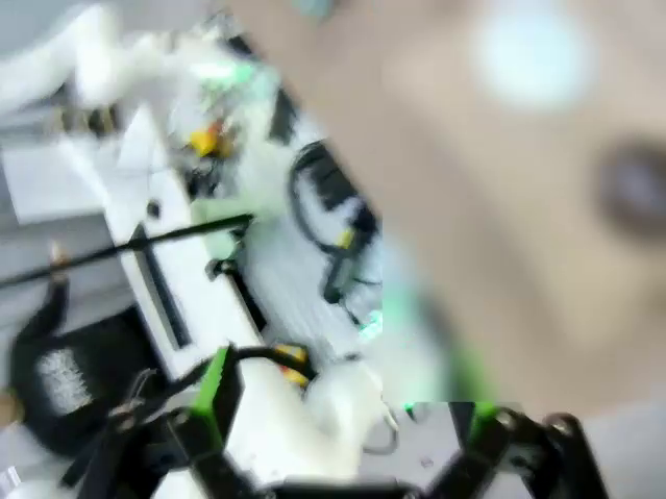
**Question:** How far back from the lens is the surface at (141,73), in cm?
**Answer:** 67.2cm

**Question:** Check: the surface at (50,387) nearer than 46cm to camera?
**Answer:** nope

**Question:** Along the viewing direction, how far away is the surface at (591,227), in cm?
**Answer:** 35.9cm

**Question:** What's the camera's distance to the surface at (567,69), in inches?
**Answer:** 13.2in

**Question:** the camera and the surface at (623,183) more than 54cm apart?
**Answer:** nope

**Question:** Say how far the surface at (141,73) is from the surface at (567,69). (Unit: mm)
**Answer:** 768mm

